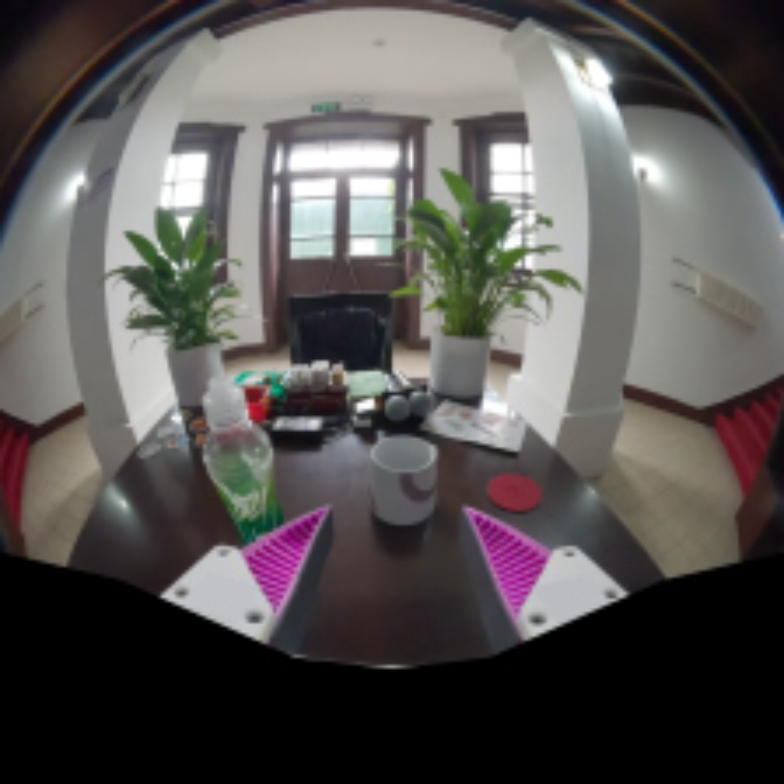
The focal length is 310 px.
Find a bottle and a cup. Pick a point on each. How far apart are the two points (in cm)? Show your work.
Bottle: pixel (239, 456), depth ≈ 23.5 cm
Cup: pixel (411, 460), depth ≈ 42.9 cm
Offset in the image plane ≈ 16.3 cm
Depth offset = 42.9 - 23.5 = 19.4 cm
Distance = sqrt(offset in the image plane^2 + depth offset^2) = sqrt(16.3^2 + 19.4^2) = 25.3 cm
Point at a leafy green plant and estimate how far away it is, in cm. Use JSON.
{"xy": [474, 281], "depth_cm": 67.5}
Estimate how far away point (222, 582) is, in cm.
6.9
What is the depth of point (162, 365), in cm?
132.7
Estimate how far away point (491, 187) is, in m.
2.959
